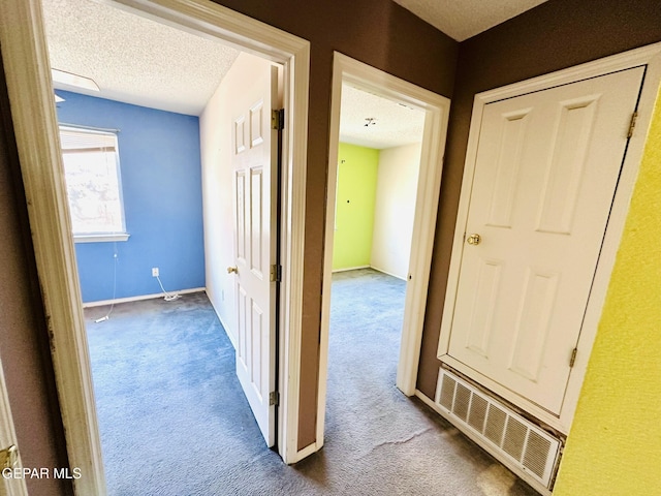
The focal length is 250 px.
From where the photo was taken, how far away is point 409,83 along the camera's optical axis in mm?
1377

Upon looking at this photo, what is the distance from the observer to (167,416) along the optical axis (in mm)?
1651

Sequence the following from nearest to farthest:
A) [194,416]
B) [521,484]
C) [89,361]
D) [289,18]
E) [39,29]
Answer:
[39,29] < [89,361] < [289,18] < [521,484] < [194,416]

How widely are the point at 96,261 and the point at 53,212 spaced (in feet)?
10.2

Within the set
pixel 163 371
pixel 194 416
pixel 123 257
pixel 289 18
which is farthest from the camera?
pixel 123 257

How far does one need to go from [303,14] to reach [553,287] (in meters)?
1.67

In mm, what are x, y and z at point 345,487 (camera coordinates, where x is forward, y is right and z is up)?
(1289, 76, -1219)

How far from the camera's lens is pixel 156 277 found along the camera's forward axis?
341 cm

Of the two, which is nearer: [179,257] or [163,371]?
[163,371]

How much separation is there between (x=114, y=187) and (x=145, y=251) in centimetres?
83

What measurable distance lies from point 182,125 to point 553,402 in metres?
4.33

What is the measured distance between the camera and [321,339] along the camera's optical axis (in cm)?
137

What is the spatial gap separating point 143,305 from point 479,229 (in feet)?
12.3

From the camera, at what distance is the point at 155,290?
11.2 ft

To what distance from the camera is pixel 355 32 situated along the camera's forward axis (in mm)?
1157

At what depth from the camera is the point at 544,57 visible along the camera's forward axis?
1.21m

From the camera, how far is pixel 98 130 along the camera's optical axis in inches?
111

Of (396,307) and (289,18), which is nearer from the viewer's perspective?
(289,18)

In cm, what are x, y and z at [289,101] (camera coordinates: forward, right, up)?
(108, -17, 62)

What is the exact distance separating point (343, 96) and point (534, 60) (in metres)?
1.53

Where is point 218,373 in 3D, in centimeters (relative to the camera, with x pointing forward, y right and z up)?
(207, -92, -103)

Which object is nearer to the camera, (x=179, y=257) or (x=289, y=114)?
(x=289, y=114)

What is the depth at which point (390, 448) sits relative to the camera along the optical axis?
1.51 meters
